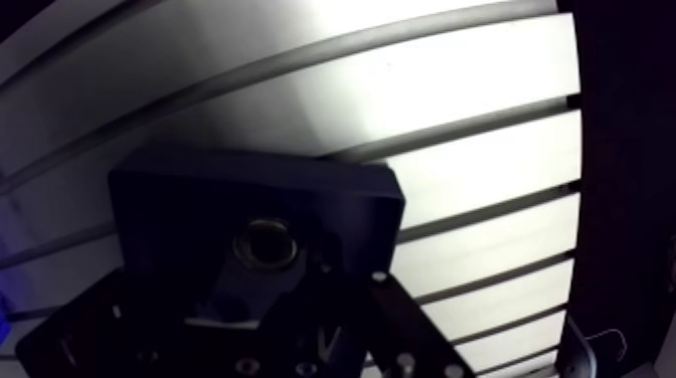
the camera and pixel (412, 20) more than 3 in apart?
yes

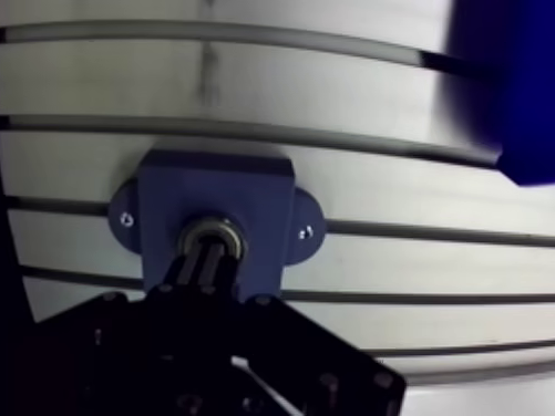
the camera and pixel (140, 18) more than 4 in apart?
yes

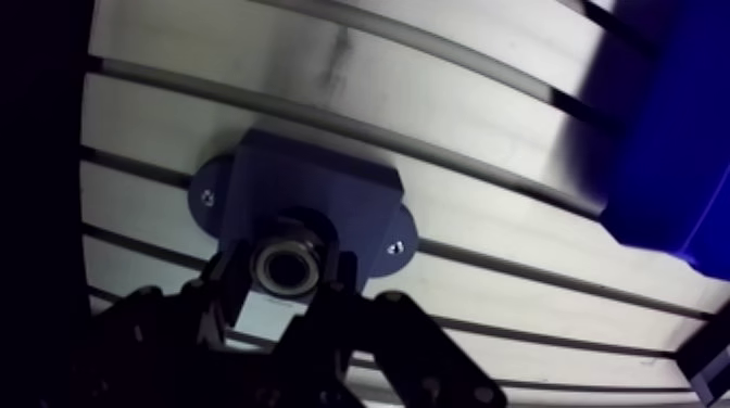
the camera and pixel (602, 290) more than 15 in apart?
no

